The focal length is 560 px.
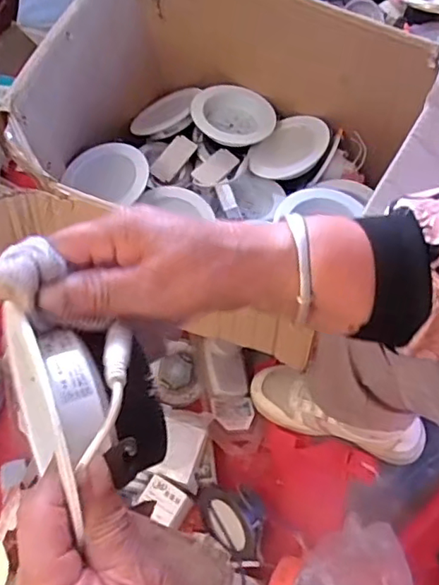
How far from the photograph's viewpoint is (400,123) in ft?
2.584

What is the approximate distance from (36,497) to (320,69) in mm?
714

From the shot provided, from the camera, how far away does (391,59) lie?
0.699 metres

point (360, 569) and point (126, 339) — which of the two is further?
point (360, 569)

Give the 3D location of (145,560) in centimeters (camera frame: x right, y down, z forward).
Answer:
(-3.1, 11.4, 25.5)

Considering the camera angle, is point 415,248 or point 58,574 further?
point 415,248

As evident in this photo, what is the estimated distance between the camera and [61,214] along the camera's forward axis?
64.2 centimetres

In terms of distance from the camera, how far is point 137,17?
867 mm

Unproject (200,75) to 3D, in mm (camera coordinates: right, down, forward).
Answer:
(-33, -382, 961)

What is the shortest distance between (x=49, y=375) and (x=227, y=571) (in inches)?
5.86

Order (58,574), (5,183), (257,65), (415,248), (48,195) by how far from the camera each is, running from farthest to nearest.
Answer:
(5,183)
(257,65)
(48,195)
(415,248)
(58,574)

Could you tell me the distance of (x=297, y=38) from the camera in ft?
2.516

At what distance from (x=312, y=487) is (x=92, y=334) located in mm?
564

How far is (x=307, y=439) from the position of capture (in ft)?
2.681

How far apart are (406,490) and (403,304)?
21.17 inches

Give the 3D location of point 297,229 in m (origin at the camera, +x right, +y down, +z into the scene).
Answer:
(0.042, -0.035, 0.302)

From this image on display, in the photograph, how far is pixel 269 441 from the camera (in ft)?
2.664

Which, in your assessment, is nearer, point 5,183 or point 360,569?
point 360,569

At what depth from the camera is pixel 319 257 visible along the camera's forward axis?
11.86 inches

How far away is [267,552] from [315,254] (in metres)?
0.561

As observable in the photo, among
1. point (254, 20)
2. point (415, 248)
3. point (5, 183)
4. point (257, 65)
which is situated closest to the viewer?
point (415, 248)

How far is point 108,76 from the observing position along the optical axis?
0.925m

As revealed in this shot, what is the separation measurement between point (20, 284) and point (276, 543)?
0.603m
